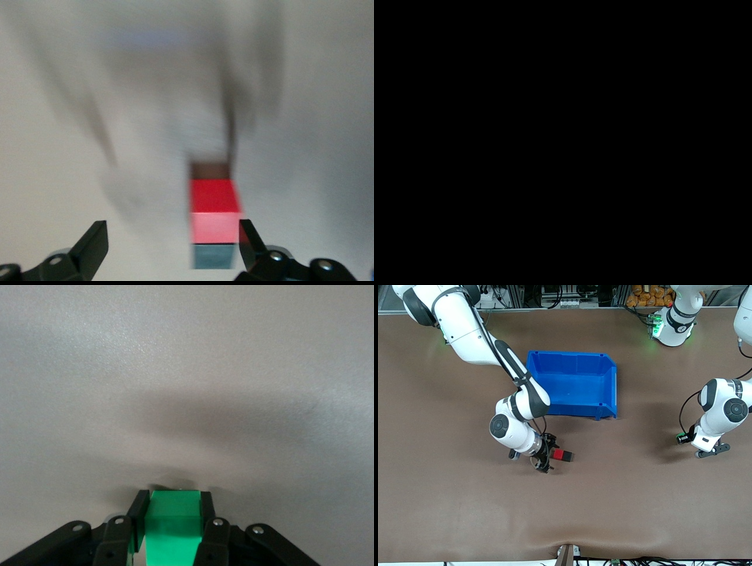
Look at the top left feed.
Work out how far left or right the red cube at pixel x=214, y=211 is from the claw.
29 millimetres right
Work out how far left or right the black cube at pixel x=210, y=171 is from the claw.
29 millimetres right
Question for the scene: gripper goes 10 millimetres ahead in its facing direction — is the black cube at pixel x=210, y=171 still beyond it?
yes
In the wrist camera's image, what's the vertical gap between the red cube at pixel x=214, y=211 and the gripper's pointing direction?
13 millimetres up
